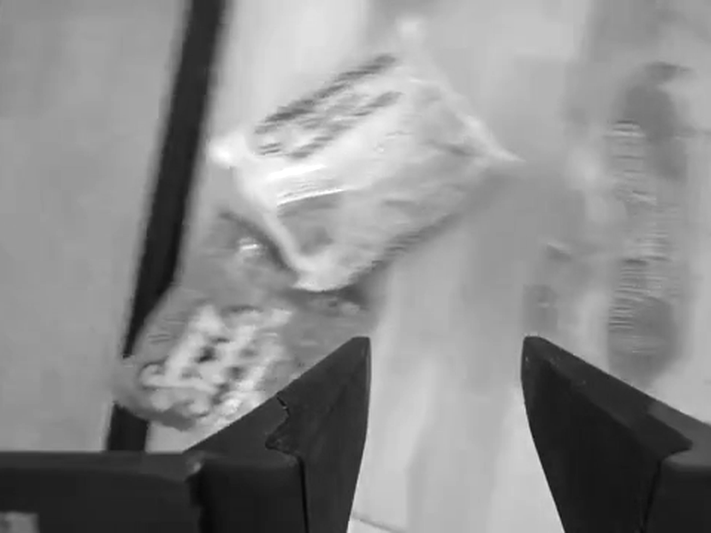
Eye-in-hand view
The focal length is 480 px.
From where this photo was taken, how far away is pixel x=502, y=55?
303 mm
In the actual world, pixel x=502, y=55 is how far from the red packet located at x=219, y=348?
258 mm
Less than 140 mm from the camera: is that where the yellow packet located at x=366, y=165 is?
nope
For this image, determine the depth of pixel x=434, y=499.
306 mm
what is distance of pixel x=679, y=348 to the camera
276 mm
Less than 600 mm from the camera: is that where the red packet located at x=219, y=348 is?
yep
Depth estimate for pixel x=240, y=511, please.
42 mm
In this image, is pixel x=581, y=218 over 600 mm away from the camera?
nope
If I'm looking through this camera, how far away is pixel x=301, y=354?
292 mm
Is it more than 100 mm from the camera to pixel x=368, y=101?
yep
